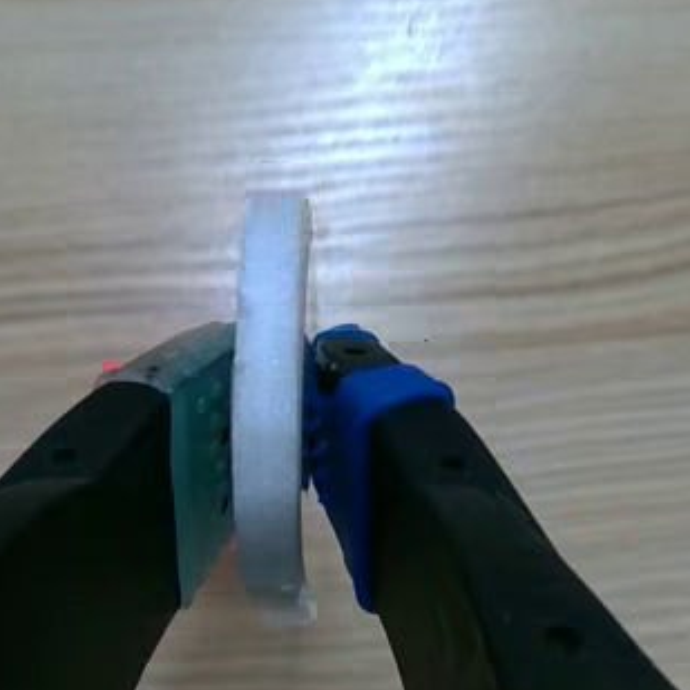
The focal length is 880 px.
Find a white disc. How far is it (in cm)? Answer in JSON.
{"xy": [271, 342], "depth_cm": 10.7}
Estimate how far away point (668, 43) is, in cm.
22.0
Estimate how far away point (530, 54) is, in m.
0.215
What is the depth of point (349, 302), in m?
0.196
